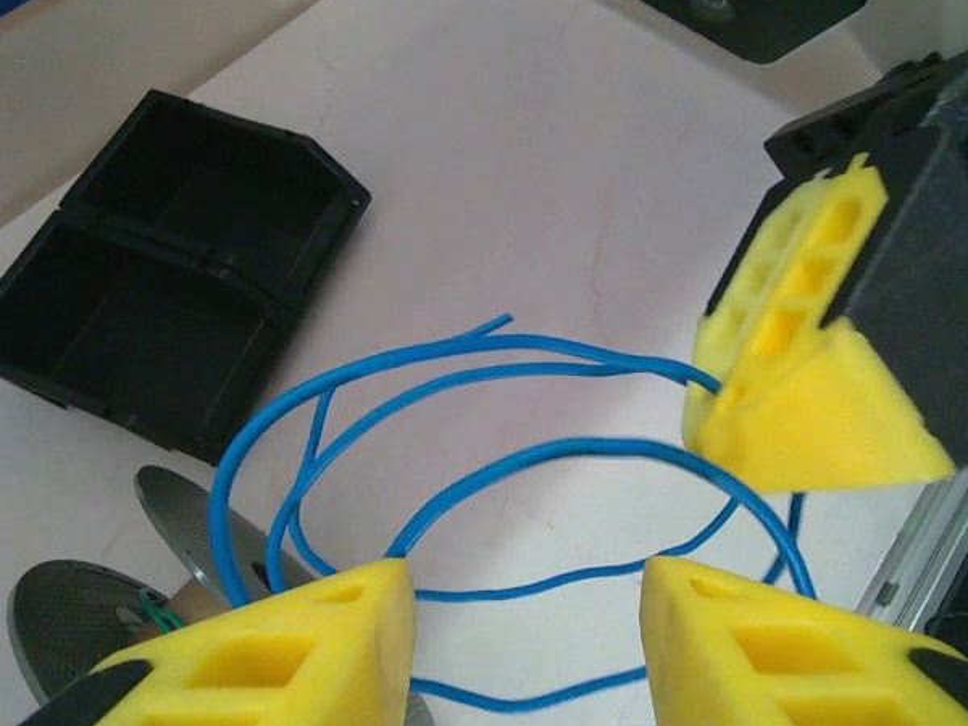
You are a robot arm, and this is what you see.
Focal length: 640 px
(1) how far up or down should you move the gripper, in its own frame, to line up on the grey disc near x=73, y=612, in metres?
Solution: 0.155 down
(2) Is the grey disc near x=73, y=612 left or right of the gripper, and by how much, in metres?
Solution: 0.202 left
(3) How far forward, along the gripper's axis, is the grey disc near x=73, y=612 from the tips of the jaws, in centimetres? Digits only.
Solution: 13.3
